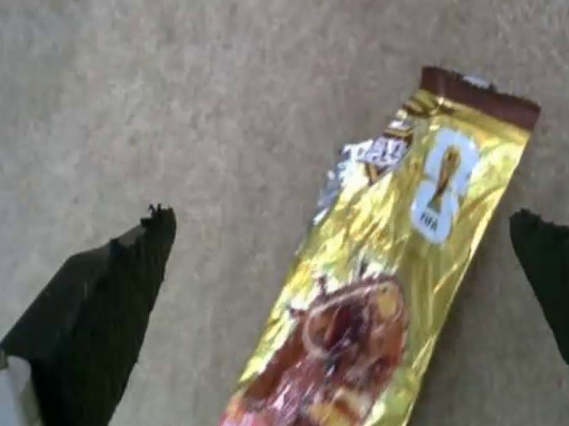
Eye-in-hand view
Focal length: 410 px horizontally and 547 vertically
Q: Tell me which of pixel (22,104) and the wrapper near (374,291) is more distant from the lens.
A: The farther one is pixel (22,104).
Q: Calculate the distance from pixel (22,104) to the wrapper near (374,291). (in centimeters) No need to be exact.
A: Close to 28 cm.
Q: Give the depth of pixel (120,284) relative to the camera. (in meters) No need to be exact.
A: 0.09 m.
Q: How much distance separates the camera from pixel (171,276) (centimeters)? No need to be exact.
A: Roughly 23 cm.
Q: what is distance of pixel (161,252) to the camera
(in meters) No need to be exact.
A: Close to 0.11 m.
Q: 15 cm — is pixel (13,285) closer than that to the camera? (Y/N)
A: N
